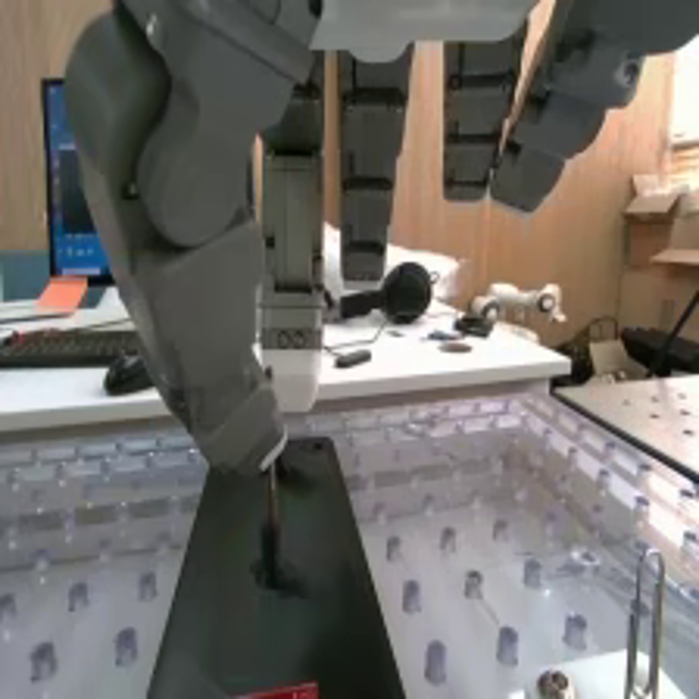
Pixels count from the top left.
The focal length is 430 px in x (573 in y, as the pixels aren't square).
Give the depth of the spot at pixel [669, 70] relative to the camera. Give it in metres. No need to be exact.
2.8 m
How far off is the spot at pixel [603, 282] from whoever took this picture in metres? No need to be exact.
2.9 m
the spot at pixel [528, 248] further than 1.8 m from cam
Yep
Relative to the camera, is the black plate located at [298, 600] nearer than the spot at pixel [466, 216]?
Yep
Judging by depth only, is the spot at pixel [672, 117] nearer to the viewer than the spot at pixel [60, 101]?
Nope
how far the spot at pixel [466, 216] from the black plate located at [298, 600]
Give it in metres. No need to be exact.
2.6 m
